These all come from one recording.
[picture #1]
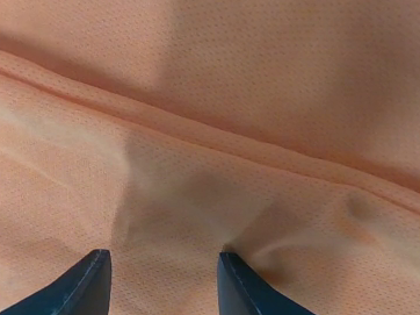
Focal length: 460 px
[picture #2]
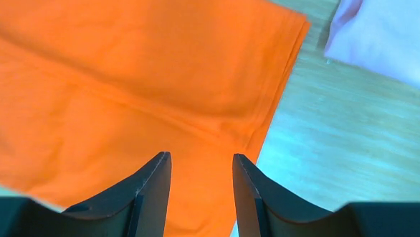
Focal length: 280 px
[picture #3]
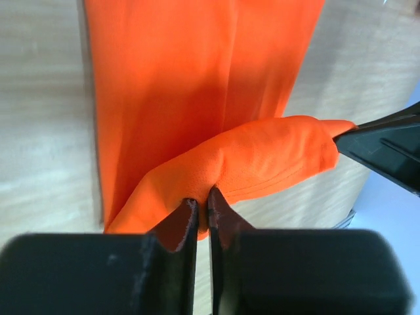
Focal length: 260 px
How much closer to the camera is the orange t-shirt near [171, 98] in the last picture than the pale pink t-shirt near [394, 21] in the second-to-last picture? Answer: 4.8cm
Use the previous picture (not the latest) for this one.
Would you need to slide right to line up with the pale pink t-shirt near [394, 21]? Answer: yes
